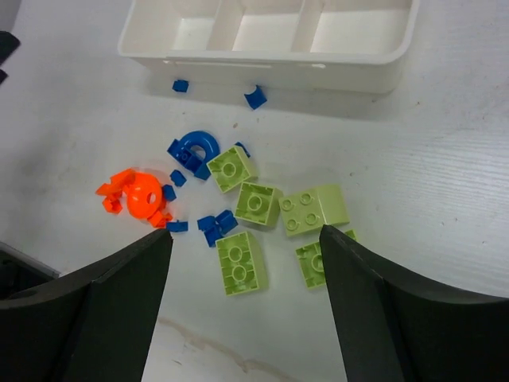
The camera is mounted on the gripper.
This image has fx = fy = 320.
**Which is closer to the fingertips of the gripper in this image, the blue arch-shaped plastic brick located at column 180, row 150 or the lime green square lego located at column 241, row 256?**
the lime green square lego

**Which direction in the image, down or up, should the lime green square lego located at column 241, row 256 be moved toward the white tray located at column 308, row 44?**
up

**Right or left — which way should the gripper go to line up with the lime brick located at column 231, row 167?**
left

**If someone slid the lime brick located at column 231, row 167 over to the white tray located at column 308, row 44, would it travel up or down in the frame?**
up

**Relative to the lime green square lego located at column 241, row 256, where is the orange round lego located at column 145, row 191 along the camera's left/right, up/down and forward/back axes? No need to be exact.**
left by 10 centimeters, up by 5 centimeters, forward by 7 centimeters

**which way from the white tray located at column 308, row 44 are the jaws in the image, right or left?**
left

**If the gripper travels 50 centimeters the way it's pointing, do its fingertips pass the point level with the white tray located at column 308, row 44? Answer yes or no.**
yes

